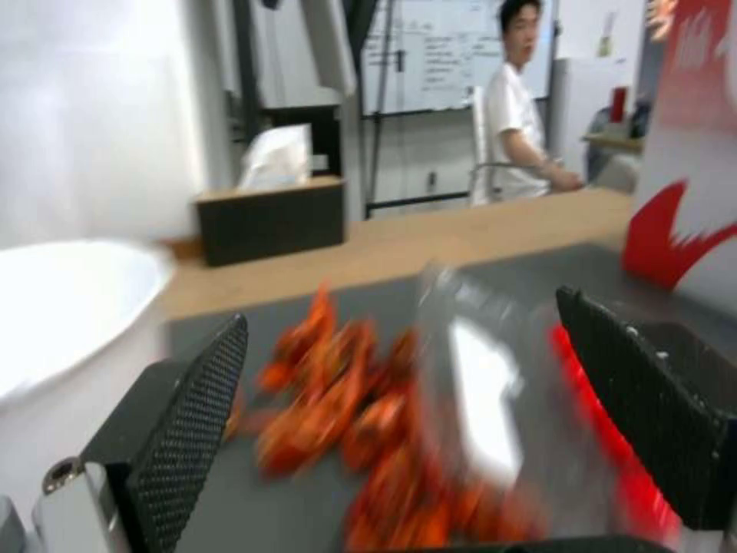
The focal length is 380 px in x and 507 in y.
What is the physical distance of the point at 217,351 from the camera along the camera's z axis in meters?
0.100

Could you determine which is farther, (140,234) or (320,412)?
(140,234)

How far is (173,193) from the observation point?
587 mm

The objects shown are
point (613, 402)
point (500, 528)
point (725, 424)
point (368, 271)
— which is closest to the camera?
point (725, 424)

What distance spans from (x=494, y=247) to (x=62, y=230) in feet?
2.194

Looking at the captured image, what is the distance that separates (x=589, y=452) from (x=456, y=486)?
0.305 ft

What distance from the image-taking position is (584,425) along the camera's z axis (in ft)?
0.791

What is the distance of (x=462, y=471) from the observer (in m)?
0.196

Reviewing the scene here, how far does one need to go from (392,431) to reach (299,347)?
123 mm

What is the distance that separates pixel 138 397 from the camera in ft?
0.272

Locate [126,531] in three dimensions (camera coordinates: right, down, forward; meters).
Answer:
(-0.046, 0.036, 0.070)

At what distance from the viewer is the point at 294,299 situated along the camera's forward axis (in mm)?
453

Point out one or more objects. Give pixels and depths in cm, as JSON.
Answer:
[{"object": "black tissue box", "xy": [269, 218], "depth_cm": 56.2}, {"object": "takeout bag", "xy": [684, 153], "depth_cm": 39.9}, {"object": "big white bowl", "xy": [61, 307], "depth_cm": 32.5}]

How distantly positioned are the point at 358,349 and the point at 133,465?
244 mm

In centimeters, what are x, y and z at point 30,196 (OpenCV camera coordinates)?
(-50.5, -9.3, 55.7)

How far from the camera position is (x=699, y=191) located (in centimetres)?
39.3

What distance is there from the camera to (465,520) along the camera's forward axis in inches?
7.50

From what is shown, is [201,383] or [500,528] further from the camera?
[500,528]
